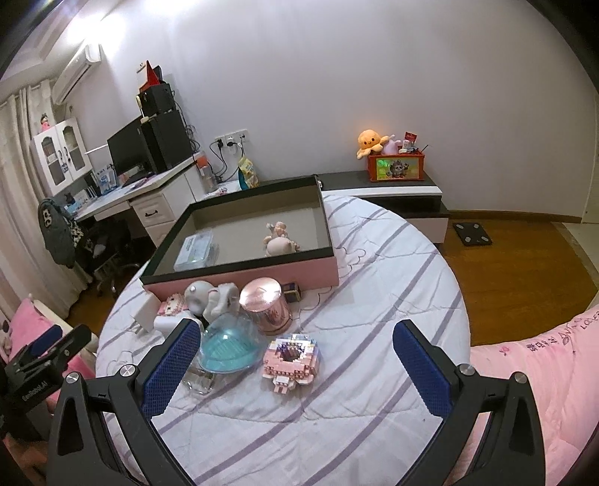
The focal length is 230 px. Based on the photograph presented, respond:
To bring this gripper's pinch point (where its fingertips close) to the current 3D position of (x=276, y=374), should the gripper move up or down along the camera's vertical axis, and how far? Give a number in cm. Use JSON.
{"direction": "down", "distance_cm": 6.8}

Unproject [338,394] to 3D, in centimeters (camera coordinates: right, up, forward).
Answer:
(3.8, -12.0, 17.3)

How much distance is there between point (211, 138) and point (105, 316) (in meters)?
1.597

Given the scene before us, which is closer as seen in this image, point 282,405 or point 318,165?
point 282,405

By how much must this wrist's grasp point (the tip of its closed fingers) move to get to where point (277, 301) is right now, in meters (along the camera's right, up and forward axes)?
(-0.018, -0.008, 0.092)

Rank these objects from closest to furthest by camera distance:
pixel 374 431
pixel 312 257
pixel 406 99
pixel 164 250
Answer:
pixel 374 431 → pixel 312 257 → pixel 164 250 → pixel 406 99

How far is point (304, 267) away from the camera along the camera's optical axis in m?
0.260

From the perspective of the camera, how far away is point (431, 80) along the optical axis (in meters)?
0.883

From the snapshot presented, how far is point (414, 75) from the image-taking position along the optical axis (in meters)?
0.898

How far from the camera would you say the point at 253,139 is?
1.333m

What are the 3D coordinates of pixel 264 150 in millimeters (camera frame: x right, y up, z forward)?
(-196, 682, 1375)

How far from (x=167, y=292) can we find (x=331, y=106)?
131.9 cm

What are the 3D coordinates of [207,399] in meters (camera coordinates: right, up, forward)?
(-0.087, -0.143, 0.186)

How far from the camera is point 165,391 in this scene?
6.6cm

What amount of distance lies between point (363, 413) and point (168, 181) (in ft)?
4.550

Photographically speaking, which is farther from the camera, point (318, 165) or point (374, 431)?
point (318, 165)

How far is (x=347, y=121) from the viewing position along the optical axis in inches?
46.48

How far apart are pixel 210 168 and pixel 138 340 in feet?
4.620

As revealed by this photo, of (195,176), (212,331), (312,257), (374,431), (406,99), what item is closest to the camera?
(374,431)

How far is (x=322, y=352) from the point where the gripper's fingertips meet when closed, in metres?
0.103

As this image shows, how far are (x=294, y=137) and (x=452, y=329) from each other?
4.533ft

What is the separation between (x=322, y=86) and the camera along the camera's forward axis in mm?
1063

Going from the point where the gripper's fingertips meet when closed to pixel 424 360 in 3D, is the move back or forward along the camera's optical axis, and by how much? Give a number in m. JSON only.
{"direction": "back", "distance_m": 0.057}

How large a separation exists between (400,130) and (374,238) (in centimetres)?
121.9

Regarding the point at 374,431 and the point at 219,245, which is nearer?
the point at 374,431

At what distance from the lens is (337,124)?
1.201m

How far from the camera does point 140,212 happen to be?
45.59 inches
